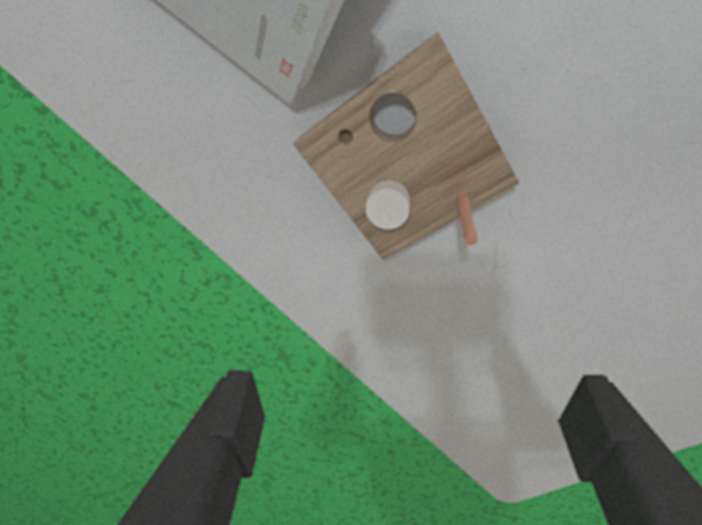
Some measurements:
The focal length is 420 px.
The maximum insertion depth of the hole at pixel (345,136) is 0.7cm.
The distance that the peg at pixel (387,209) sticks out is 1.1cm.
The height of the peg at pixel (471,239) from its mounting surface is 4.4cm.
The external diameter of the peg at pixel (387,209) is 2.1cm.
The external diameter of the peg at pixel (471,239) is 0.5cm.
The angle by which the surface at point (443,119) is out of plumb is 90 deg.
